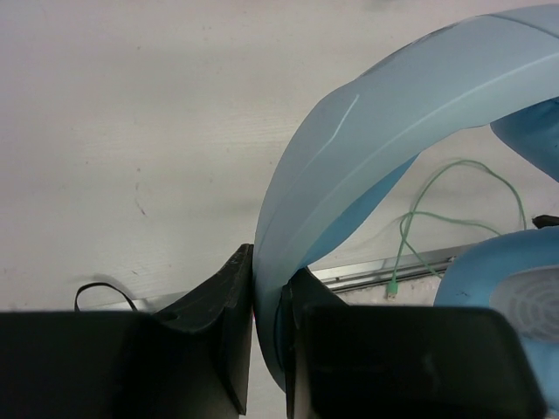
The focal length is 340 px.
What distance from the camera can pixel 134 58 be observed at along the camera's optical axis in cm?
42.7

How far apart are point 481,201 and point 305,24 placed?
400 mm

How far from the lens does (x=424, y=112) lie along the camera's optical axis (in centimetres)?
7.3

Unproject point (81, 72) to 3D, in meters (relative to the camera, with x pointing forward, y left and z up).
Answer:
(0.414, 0.246, 0.173)

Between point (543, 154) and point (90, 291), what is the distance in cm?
48.0

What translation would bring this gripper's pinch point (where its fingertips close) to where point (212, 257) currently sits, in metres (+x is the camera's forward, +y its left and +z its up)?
(0.321, 0.090, -0.043)

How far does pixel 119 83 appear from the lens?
1.395ft

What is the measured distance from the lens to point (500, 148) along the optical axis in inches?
22.41

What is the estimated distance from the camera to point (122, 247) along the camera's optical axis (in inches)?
17.40

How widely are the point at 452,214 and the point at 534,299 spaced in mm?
431

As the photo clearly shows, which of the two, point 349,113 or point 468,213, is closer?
point 349,113

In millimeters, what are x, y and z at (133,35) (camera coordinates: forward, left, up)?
(425, 187, 225)

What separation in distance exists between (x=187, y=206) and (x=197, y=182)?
1.40 inches

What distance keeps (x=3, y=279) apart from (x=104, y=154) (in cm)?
19.5

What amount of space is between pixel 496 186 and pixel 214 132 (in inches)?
18.65

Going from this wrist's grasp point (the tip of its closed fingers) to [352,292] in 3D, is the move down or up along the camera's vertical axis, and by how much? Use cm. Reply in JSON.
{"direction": "down", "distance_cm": 10.4}

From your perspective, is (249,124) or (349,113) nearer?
(349,113)

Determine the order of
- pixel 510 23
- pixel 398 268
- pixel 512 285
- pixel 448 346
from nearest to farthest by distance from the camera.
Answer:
1. pixel 448 346
2. pixel 510 23
3. pixel 512 285
4. pixel 398 268

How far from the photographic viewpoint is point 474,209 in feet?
1.858

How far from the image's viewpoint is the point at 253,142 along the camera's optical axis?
1.546 feet

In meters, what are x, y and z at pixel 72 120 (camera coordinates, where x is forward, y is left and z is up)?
(0.416, 0.258, 0.115)

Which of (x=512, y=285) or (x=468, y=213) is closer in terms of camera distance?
(x=512, y=285)

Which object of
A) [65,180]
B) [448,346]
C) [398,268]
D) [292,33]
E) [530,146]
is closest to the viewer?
[448,346]

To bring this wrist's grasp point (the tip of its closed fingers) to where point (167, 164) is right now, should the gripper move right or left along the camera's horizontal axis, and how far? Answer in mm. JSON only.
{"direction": "left", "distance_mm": 145}

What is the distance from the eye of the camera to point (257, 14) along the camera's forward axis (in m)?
0.459

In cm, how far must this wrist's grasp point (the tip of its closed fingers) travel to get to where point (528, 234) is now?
14.6

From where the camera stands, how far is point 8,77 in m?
0.397
